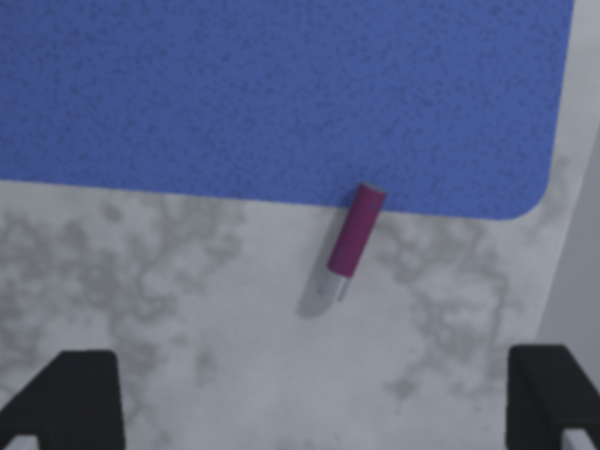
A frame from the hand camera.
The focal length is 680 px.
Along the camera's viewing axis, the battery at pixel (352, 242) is twenty-four centimetres out.
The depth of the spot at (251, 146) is twenty-five centimetres.
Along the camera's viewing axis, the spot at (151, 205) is twenty-six centimetres out.
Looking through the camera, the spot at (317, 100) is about twenty-four centimetres away.
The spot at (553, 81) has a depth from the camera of twenty-three centimetres.
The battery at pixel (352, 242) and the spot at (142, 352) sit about ten centimetres from each other.
